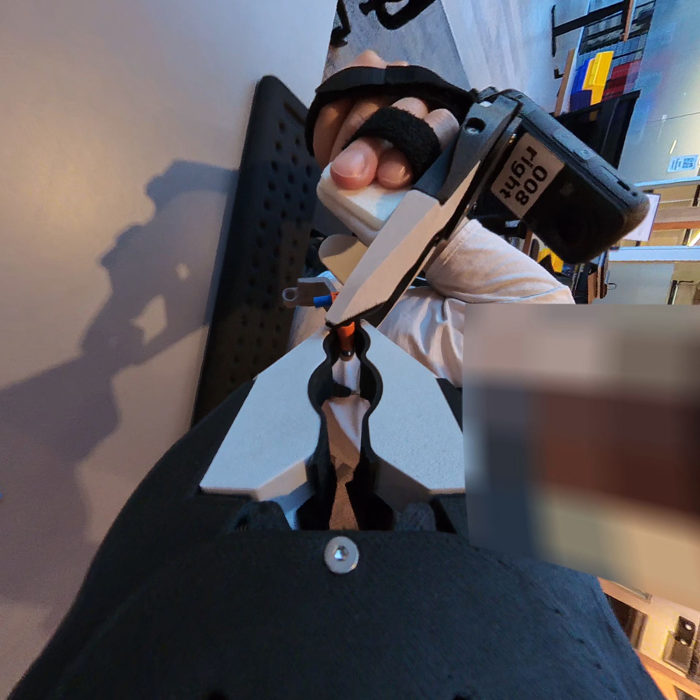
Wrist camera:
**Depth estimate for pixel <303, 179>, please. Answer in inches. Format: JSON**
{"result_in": 13.8}

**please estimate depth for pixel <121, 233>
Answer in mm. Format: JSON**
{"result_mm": 243}

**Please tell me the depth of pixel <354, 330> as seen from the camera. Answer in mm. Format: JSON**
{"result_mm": 128}

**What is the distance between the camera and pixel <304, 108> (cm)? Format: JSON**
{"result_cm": 33.4}

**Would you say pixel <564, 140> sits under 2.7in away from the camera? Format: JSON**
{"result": false}

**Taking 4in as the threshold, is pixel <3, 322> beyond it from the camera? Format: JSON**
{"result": true}

